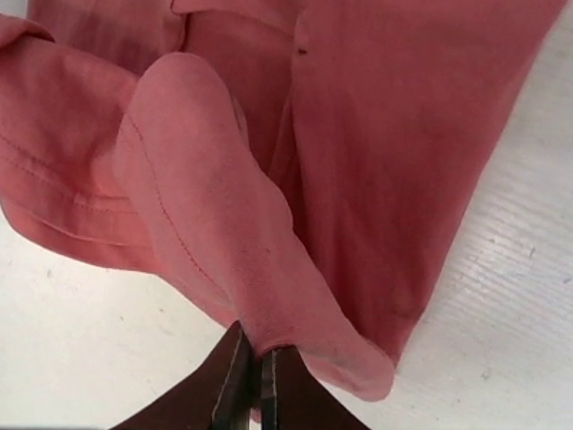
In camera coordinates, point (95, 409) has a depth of 42 cm.
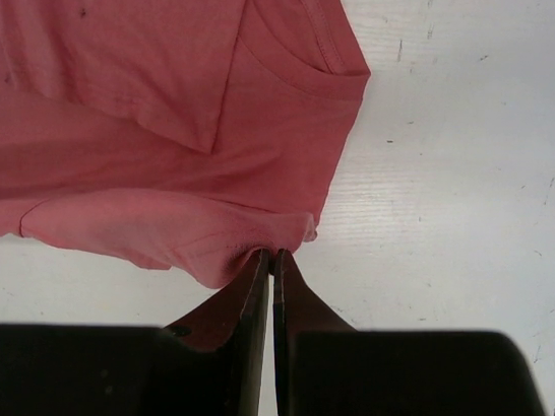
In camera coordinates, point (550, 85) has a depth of 30 cm.
